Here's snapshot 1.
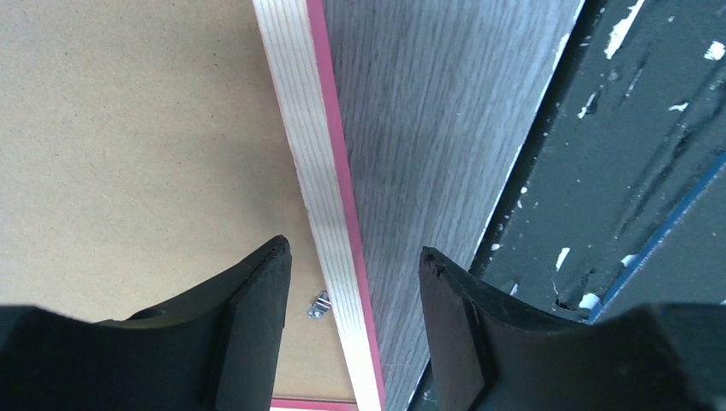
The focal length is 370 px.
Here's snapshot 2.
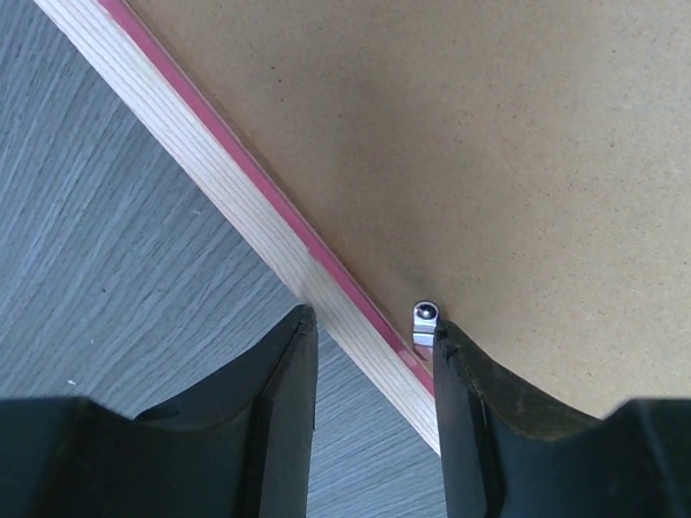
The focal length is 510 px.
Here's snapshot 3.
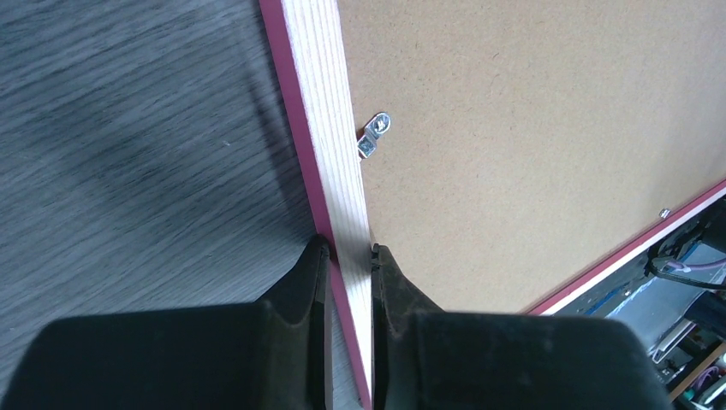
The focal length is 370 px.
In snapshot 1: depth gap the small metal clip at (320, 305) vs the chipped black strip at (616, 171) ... 0.07 m
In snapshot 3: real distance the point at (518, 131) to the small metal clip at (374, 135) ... 0.09 m
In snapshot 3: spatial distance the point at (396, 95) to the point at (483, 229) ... 0.11 m
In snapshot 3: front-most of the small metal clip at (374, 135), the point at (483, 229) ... the small metal clip at (374, 135)
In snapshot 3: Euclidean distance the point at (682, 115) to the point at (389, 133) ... 0.27 m
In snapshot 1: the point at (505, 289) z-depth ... 0.18 m
